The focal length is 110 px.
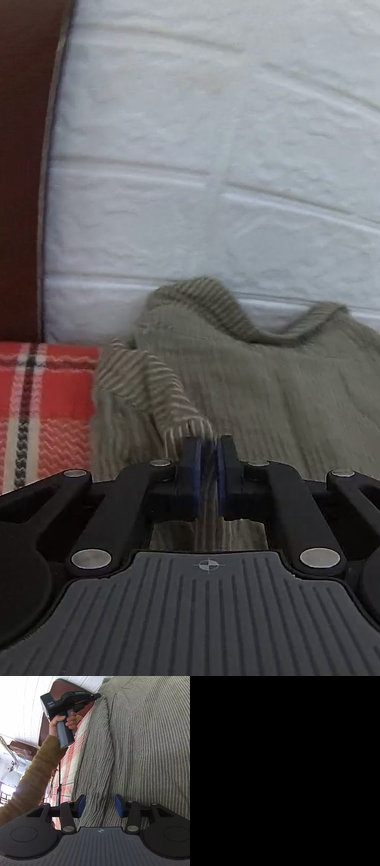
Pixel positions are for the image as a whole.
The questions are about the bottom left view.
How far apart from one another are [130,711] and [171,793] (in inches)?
6.14

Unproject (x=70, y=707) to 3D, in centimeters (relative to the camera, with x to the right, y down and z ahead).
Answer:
(-7.0, -17.9, 26.9)

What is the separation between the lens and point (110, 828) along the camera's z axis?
54mm

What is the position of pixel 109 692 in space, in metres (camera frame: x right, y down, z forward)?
(0.040, -0.241, 0.271)

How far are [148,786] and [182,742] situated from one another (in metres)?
0.062

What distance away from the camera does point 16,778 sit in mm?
1845

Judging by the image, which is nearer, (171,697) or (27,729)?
(171,697)

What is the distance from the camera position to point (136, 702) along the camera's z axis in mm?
161

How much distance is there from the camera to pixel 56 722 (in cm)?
26.2

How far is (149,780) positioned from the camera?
0.110 metres

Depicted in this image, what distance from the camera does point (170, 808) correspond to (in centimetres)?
8.0

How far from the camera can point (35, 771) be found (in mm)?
270

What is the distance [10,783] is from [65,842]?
252.8cm

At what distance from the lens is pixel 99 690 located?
33.0 centimetres

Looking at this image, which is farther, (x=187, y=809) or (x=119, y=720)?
(x=119, y=720)

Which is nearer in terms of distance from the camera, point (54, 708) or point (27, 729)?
point (54, 708)

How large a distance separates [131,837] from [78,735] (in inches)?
19.86
